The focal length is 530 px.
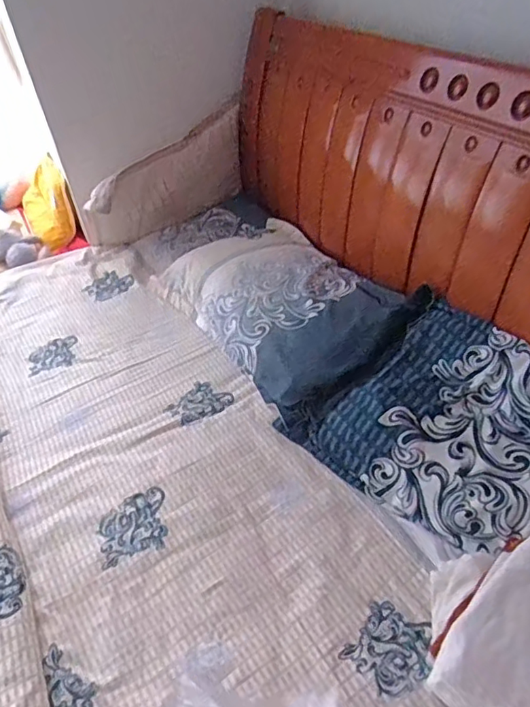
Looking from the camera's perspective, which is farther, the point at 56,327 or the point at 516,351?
the point at 56,327

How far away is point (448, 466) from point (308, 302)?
0.510 meters

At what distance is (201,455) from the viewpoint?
1.107 m

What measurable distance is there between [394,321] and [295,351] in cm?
22.9

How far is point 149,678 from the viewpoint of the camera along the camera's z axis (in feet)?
2.635

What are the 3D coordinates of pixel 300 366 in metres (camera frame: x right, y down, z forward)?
(0.078, 0.028, 1.170)

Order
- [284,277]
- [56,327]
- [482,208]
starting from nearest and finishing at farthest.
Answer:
[482,208] → [284,277] → [56,327]

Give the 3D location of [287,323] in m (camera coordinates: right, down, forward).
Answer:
(0.052, -0.072, 1.266)

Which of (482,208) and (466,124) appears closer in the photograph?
(466,124)

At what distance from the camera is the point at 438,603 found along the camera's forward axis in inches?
33.70

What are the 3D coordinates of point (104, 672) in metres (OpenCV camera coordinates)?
(-0.246, 0.489, 0.818)

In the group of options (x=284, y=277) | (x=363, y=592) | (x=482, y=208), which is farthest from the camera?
(x=284, y=277)

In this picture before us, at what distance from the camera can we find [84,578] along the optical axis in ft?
3.044

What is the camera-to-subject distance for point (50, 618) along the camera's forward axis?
878 mm

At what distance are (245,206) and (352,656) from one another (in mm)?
1464

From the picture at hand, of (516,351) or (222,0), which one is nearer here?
(516,351)

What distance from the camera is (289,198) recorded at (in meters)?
1.679

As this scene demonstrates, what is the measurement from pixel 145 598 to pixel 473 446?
643mm

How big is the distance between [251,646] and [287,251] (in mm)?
1057

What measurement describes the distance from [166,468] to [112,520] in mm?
139

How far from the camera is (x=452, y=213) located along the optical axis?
4.062 ft

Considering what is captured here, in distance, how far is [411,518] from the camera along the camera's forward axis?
37.98 inches

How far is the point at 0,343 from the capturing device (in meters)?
1.502
